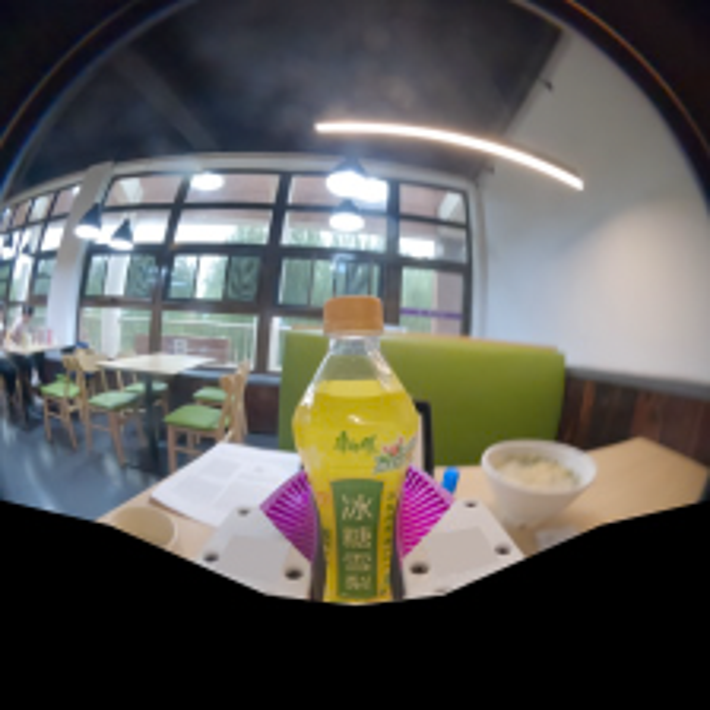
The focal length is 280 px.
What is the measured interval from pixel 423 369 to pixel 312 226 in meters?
2.415

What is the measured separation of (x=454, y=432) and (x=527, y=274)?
1.573 meters

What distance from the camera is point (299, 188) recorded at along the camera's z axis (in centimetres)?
278.1

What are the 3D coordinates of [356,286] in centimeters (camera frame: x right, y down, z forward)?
(-0.2, -72.6, 296.2)

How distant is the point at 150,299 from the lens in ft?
8.301

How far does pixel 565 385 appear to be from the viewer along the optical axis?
3.670ft

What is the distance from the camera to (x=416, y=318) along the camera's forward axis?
2993mm

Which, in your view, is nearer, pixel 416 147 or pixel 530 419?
pixel 530 419

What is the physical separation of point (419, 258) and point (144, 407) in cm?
313.0

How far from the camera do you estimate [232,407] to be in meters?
1.658

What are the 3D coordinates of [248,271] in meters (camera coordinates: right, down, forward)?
(-1.180, -0.902, 2.778)

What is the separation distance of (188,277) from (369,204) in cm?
224.6

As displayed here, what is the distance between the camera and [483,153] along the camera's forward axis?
2246mm

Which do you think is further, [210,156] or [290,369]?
[210,156]

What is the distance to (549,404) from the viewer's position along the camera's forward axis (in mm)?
1111

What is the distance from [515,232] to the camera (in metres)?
2.004

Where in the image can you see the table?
(635,483)

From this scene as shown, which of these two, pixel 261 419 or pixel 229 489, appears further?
pixel 261 419
